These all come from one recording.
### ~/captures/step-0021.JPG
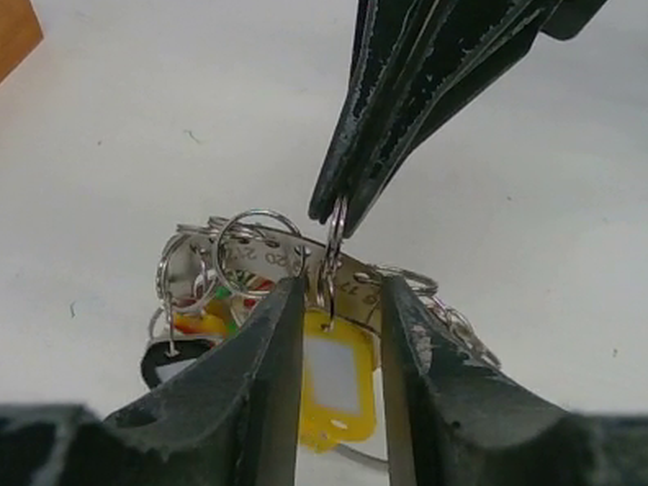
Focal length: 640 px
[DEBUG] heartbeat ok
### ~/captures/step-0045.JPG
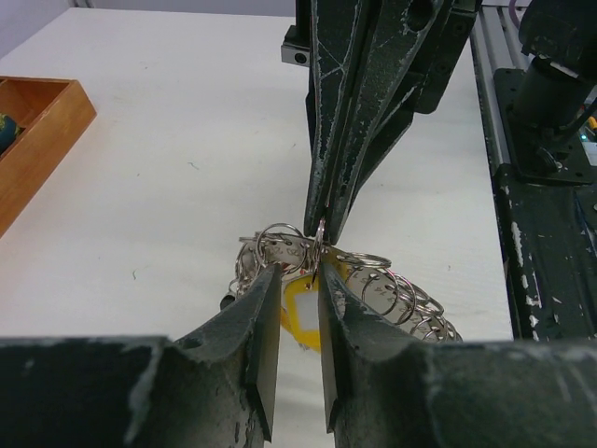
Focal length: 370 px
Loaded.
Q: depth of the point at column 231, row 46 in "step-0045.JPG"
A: 55.3 centimetres or so.
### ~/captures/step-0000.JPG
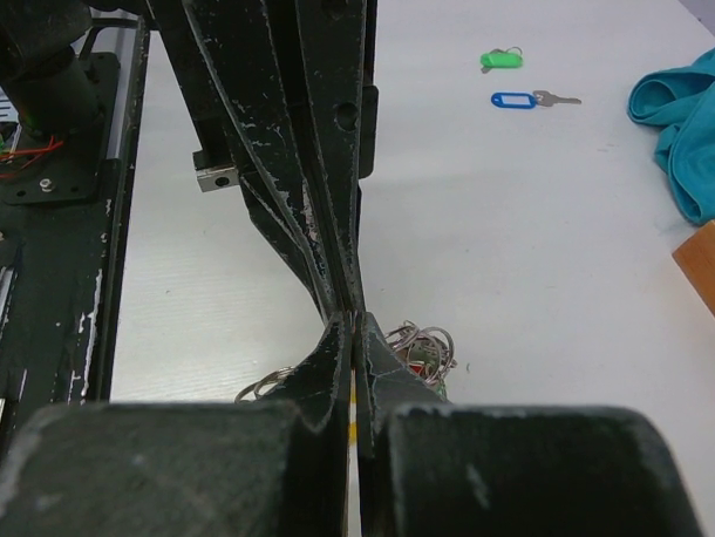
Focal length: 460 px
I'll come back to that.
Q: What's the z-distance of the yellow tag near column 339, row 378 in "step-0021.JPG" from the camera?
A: It's about 16.3 centimetres away.
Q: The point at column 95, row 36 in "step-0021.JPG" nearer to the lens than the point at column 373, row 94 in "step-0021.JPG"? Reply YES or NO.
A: NO.
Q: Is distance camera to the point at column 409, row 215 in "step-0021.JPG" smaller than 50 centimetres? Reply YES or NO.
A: YES.
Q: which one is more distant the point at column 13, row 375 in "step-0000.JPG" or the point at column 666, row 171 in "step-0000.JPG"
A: Looks like the point at column 666, row 171 in "step-0000.JPG".
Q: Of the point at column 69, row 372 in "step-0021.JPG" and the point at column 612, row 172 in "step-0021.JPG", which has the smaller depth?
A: Closer: the point at column 69, row 372 in "step-0021.JPG"
